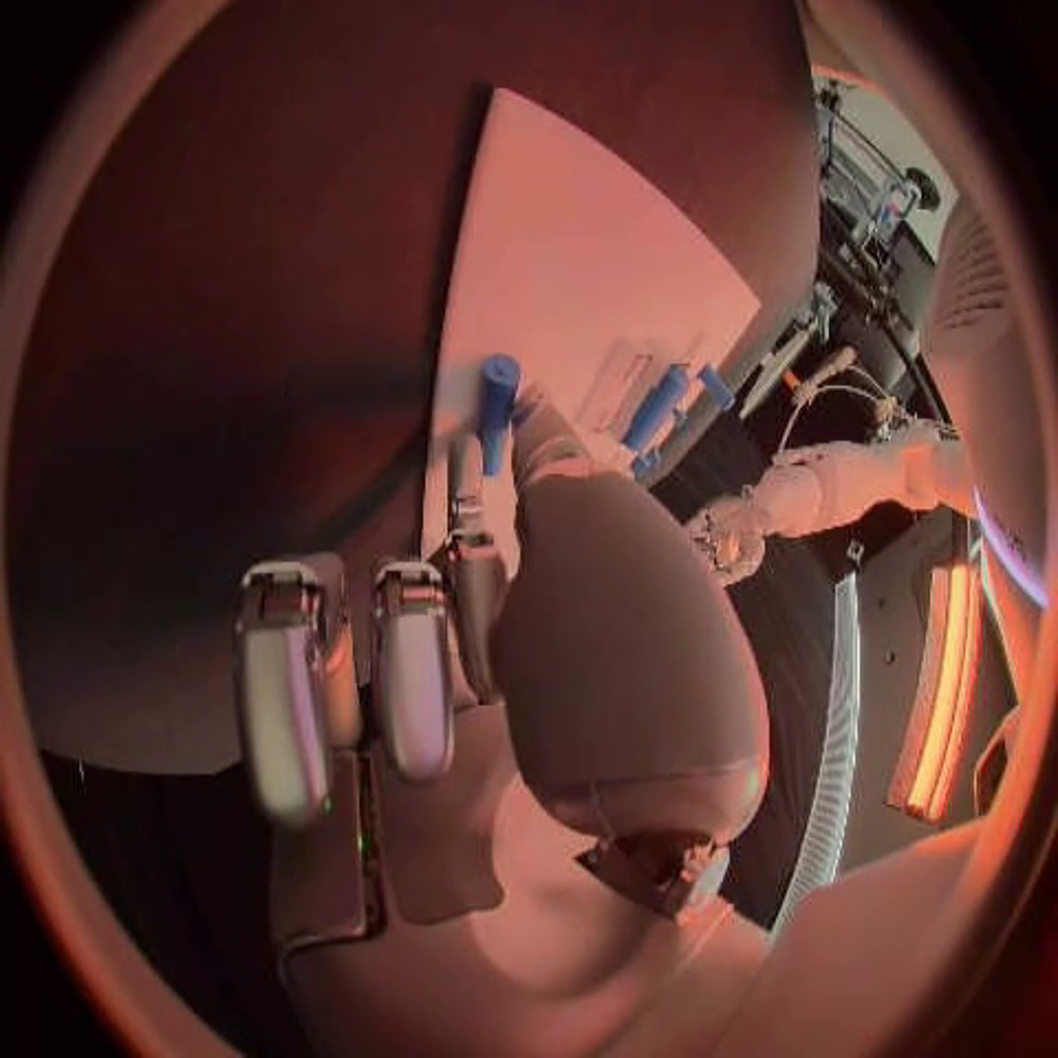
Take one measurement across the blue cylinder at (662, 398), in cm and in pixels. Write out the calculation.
True size ≈ 6.3 cm
Opposite edges: (629, 445), (684, 368)
Size in pixels = sqrt((684 - 629)^2 + (445 - 368)^2) = 95 px
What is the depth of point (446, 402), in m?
0.110
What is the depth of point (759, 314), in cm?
27.8
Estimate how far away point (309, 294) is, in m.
0.053
